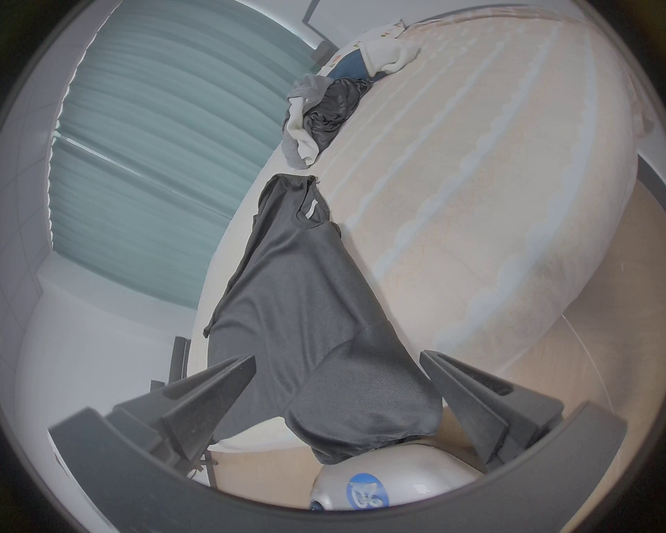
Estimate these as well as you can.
Operator: Depth to the spot at pixel <437, 358>, please. Report lengths in cm.
Robot: 7.6 centimetres.
Operator: Which is closer to where the photo was taken from, the spot at pixel <399, 130> or the spot at pixel <449, 196>?
Robot: The spot at pixel <449, 196>.
Operator: Give the depth of the spot at pixel <493, 291> relative to the camera. Report lengths in cm.
Robot: 8.3 centimetres.
Operator: Given the spot at pixel <448, 201> and the spot at pixel <312, 197>, return the one farther from the camera.
Robot: The spot at pixel <312, 197>.
